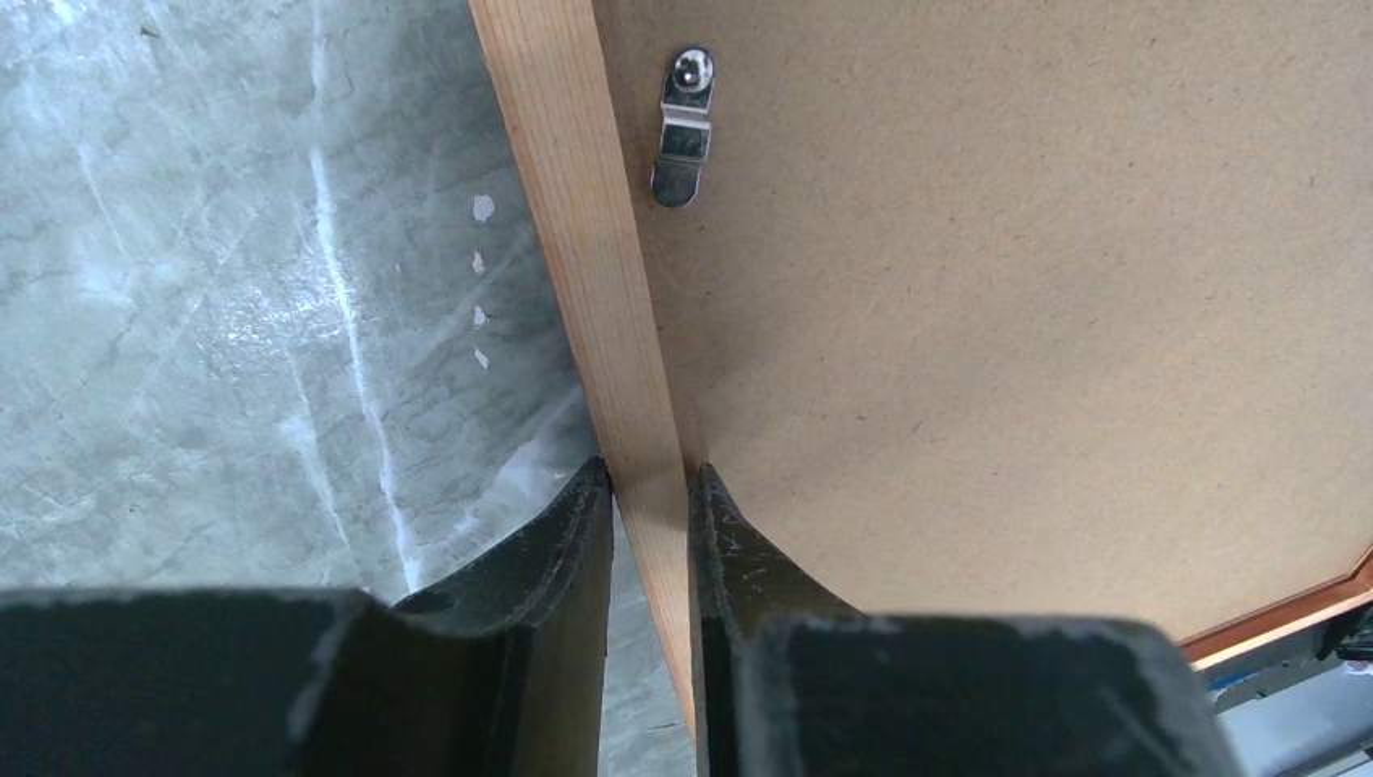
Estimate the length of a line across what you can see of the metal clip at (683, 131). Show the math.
Actual size: about 2.4 cm
Edges: (674, 208), (694, 47)
Size in the image = sqrt((694 - 674)^2 + (208 - 47)^2) = 162 px
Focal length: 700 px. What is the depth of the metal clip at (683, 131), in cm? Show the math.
Distance = focal length * actual size / size in the image = 700 * 2.4 / 162 = 10.4 cm
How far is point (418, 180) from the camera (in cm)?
10.8
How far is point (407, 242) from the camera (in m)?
0.113
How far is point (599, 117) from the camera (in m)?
0.097
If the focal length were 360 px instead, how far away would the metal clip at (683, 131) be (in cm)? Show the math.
Distance = focal length * actual size / size in the image = 360 * 2.4 / 162 = 5.3 cm
